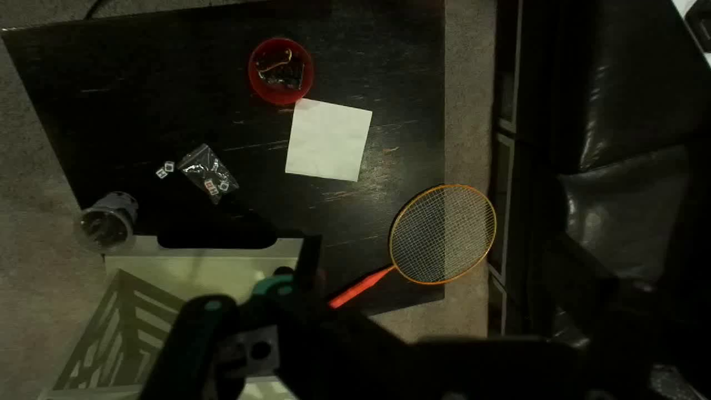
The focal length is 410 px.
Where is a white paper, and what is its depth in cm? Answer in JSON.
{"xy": [328, 140], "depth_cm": 88.9}
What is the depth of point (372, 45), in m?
0.83
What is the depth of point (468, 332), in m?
1.82
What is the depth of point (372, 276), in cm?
104.1
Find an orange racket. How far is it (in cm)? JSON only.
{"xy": [361, 288], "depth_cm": 103.8}
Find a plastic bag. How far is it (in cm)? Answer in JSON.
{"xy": [208, 173], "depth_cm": 86.1}
